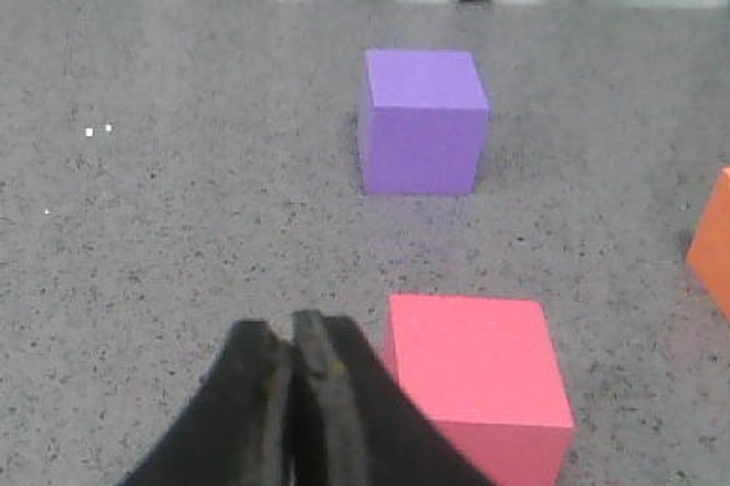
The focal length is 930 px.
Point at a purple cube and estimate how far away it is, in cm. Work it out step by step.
Pixel: (424, 116)
Endpoints: (424, 50), (424, 193)
Size in the image = 193 - 50 = 143 px
Physical size ≈ 8.1 cm
Distance = focal length · physical size / size in the image = 930 · 8.1 / 143 = 52.7 cm
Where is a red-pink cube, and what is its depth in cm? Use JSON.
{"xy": [469, 358], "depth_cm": 34.4}
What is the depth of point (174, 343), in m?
0.424
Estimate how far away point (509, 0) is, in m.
0.720
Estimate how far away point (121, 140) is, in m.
0.547
